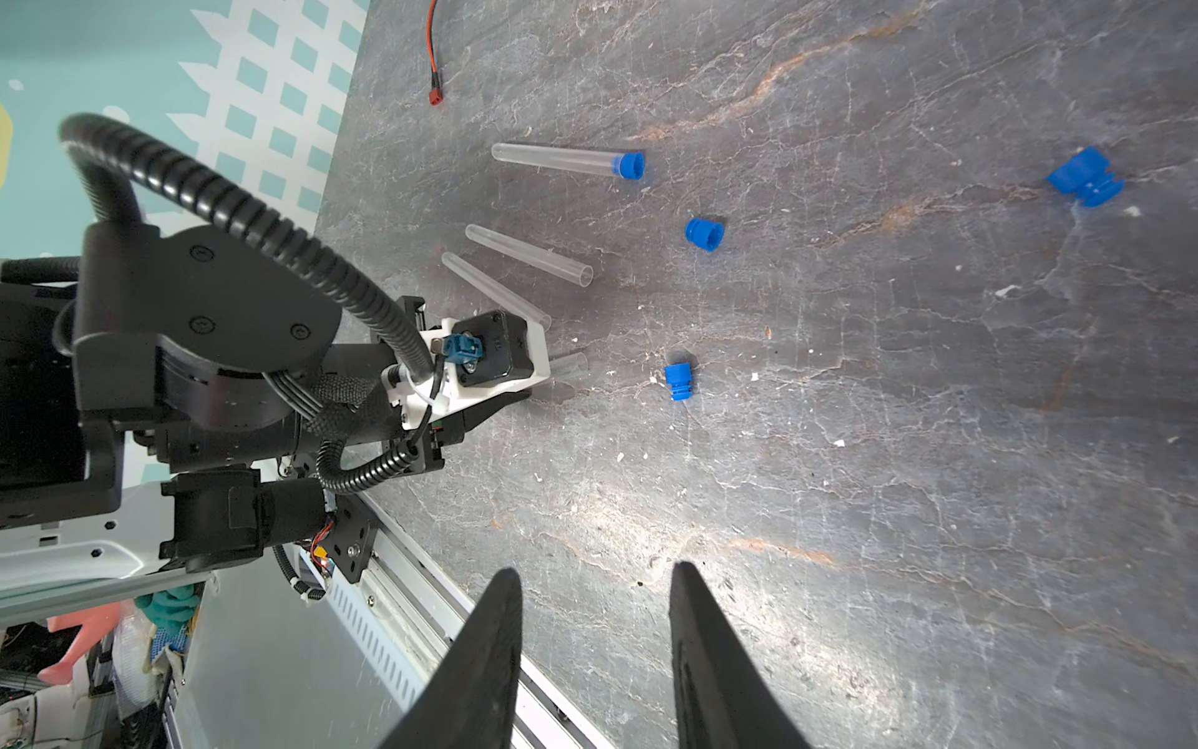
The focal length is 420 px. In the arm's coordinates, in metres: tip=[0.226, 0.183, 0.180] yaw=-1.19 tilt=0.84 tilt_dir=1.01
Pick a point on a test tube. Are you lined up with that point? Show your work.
Test tube: at (596, 162)
Where the gripper would land if lowered vertically: (757, 510)
Error right in the picture ≈ -0.101 m
Error up in the picture ≈ 0.233 m
Picture right, in the arm's axes = (cos(yaw), sin(yaw)) = (cos(-1.19), sin(-1.19)) = (0.372, -0.928)
Picture up, in the arm's axes = (-sin(yaw), cos(yaw)) = (0.928, 0.372)
Move = error right × picture right + error up × picture up = -0.101 × (0.372, -0.928) + 0.233 × (0.928, 0.372) = (0.179, 0.180) m
New position = tip + move = (0.226, 0.183) + (0.179, 0.180) = (0.405, 0.363) m
Length of the move = √(0.179² + 0.180²) = 0.254 m
Lined up (within 0.02 m)? 0.254 ≥ 0.02, so no
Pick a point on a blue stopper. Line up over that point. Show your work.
Blue stopper: at (1083, 178)
Where the gripper would land if lowered vertically: (757, 510)
Error right in the picture ≈ 0.140 m
Error up in the picture ≈ 0.135 m
Picture right, in the arm's axes = (cos(yaw), sin(yaw)) = (cos(-1.19), sin(-1.19)) = (0.372, -0.928)
Picture up, in the arm's axes = (-sin(yaw), cos(yaw)) = (0.928, 0.372)
Move = error right × picture right + error up × picture up = 0.140 × (0.372, -0.928) + 0.135 × (0.928, 0.372) = (0.177, -0.080) m
New position = tip + move = (0.226, 0.183) + (0.177, -0.080) = (0.403, 0.103) m
Length of the move = √(0.177² + (-0.080)²) = 0.194 m
Lined up before the move (within 0.02 m)? 0.194 ≥ 0.02, so no
